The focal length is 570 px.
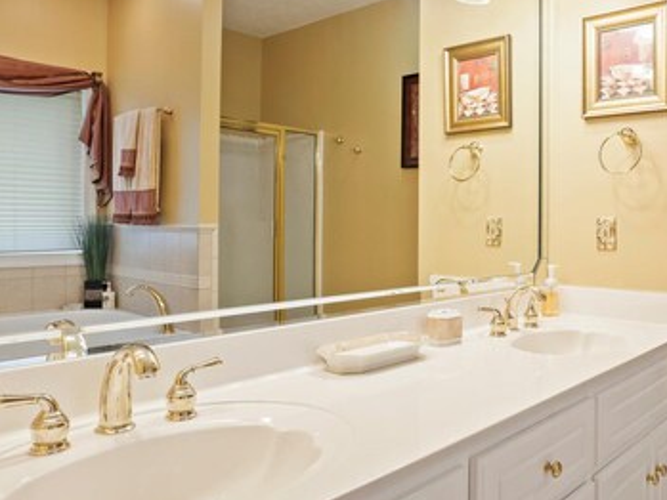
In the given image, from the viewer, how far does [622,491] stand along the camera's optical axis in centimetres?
134

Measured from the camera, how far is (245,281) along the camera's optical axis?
51.5 inches

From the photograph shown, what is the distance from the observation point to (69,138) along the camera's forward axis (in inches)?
41.9

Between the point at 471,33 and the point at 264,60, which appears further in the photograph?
the point at 471,33

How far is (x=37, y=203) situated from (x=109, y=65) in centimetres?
27

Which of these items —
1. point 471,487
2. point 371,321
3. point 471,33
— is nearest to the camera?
point 471,487

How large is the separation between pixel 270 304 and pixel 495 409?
57 cm

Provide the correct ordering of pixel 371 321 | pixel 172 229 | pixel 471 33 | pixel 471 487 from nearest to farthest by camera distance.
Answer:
pixel 471 487
pixel 172 229
pixel 371 321
pixel 471 33

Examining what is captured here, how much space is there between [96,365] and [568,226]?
161 centimetres

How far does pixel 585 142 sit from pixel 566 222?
12.0 inches

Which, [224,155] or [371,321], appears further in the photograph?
[371,321]

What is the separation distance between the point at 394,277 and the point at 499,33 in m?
0.98

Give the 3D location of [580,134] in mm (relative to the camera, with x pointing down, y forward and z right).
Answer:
(-427, 1962, 909)

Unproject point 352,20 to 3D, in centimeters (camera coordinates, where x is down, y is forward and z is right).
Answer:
(-61, 149, 6)

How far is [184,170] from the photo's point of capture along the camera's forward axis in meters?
1.21

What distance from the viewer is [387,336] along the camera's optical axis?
141 centimetres

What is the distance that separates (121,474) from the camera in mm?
934

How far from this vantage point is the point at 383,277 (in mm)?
1609

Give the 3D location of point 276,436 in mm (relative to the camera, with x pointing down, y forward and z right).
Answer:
(307, 988, -88)

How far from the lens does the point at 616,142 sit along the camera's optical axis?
187 centimetres

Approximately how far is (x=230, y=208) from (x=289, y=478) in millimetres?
602

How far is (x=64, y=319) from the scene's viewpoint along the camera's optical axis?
1.08 m

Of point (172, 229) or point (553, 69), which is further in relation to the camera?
point (553, 69)
